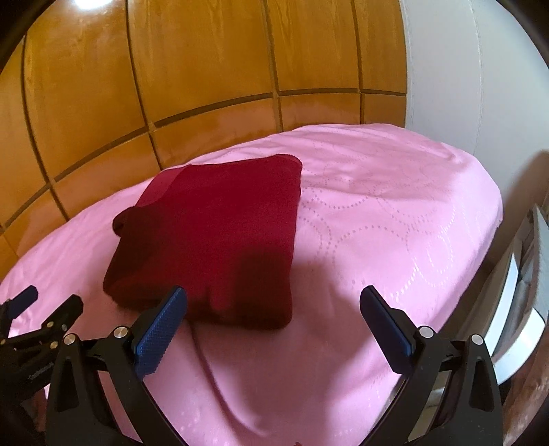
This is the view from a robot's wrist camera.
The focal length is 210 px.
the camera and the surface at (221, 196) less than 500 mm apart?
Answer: yep
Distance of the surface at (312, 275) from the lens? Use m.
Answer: approximately 0.208 m
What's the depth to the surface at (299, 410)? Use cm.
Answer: approximately 11.8 cm
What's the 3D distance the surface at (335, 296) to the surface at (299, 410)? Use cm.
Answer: approximately 11.0 cm
